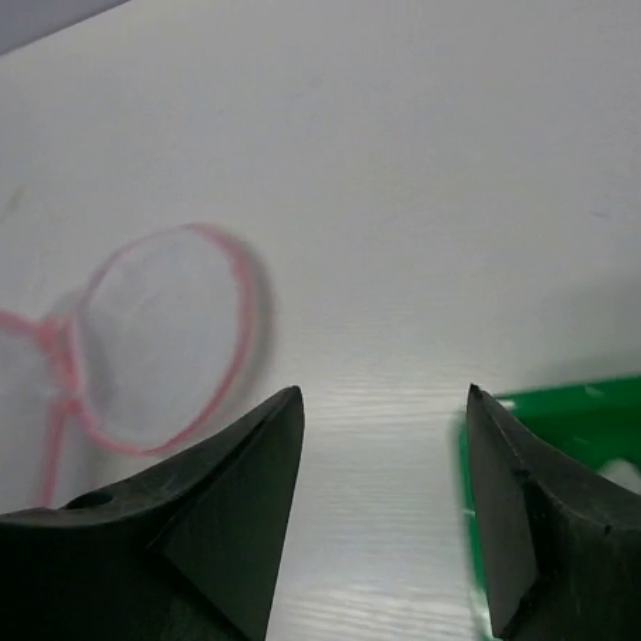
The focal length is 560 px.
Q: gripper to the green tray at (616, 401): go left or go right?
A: Right
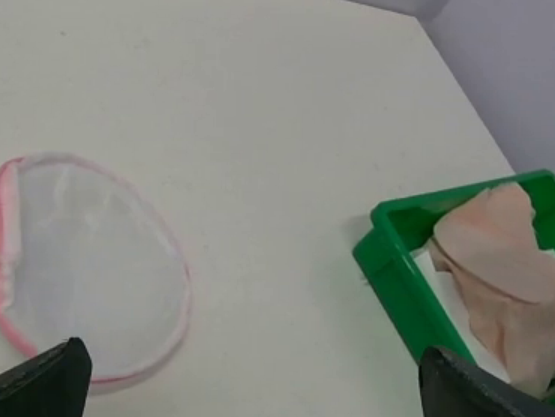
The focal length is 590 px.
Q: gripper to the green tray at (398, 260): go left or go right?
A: Right
